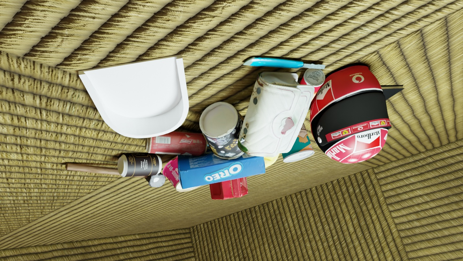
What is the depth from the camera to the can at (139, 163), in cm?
108.8
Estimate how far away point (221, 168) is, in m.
0.959
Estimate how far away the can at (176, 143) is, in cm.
94.6
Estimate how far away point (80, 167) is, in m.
1.084
